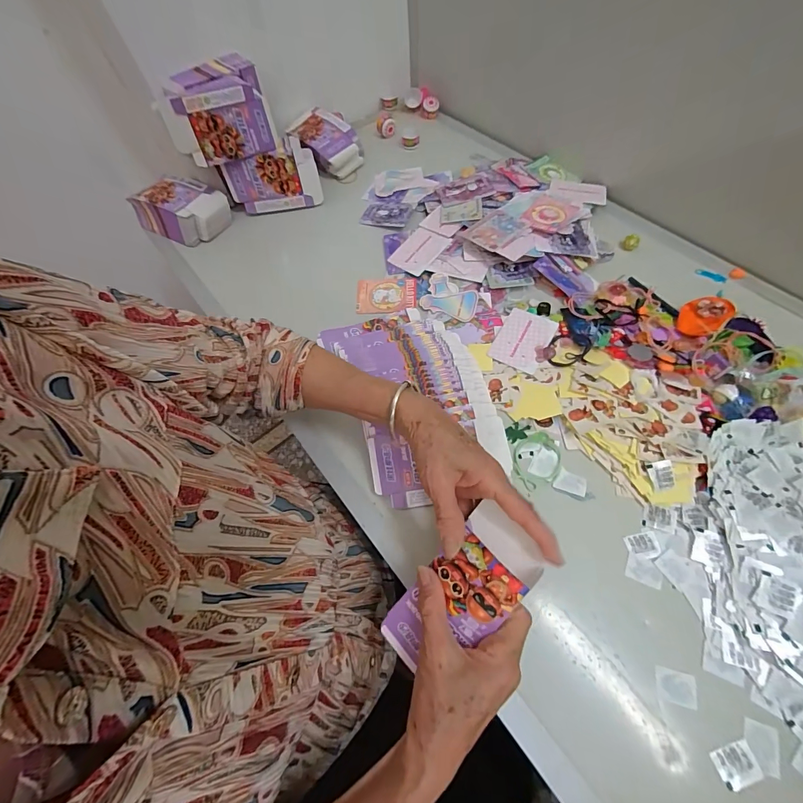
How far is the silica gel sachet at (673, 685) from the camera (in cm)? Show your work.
Opposite edges: (657, 665), (696, 710)
Physical size ≈ 5.1 cm
Size in pixels = sqrt((696 - 657)^2 + (710 - 665)^2) = 60 px
Focal length ≈ 370 px
Distance = focal length * physical size / size in pixels = 370 * 5.1 / 60 = 31.4 cm
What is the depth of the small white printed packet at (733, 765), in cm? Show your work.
Opposite edges: (726, 744), (747, 787)
Physical size ≈ 3.8 cm
Size in pixels = sqrt((747 - 726)^2 + (787 - 744)^2) = 48 px
Distance = focal length * physical size / size in pixels = 370 * 3.8 / 48 = 29.3 cm
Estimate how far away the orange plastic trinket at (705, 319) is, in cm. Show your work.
Opposite edges: (677, 316), (734, 316)
Physical size ≈ 7.2 cm
Size in pixels = 734 - 677 = 57 px
Distance = focal length * physical size / size in pixels = 370 * 7.2 / 57 = 46.7 cm
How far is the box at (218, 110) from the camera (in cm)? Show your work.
Opposite edges: (208, 60), (241, 159)
Physical size ≈ 16.0 cm
Size in pixels = sqrt((241 - 208)^2 + (159 - 60)^2) = 104 px
Distance = focal length * physical size / size in pixels = 370 * 16.0 / 104 = 56.9 cm
